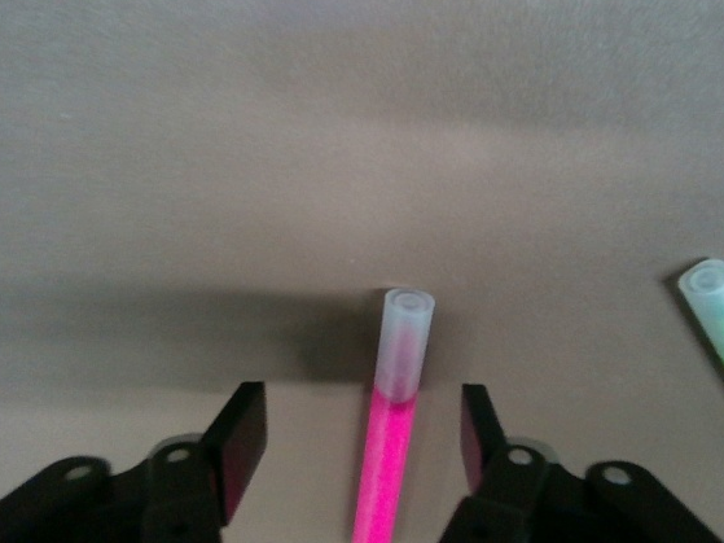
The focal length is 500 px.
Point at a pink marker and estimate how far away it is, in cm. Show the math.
Location: (387, 467)
Edges: (369, 414), (412, 420)
Apparent size = √((412 - 369)² + (420 - 414)²) = 43 px
Real size ≈ 1.5 cm
Distance from the camera = focal length · real size / apparent size = 500 · 1.5 / 43 = 17.4 cm
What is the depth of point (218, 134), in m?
0.134
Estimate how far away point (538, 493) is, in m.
0.102
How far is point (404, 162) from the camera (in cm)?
13.9
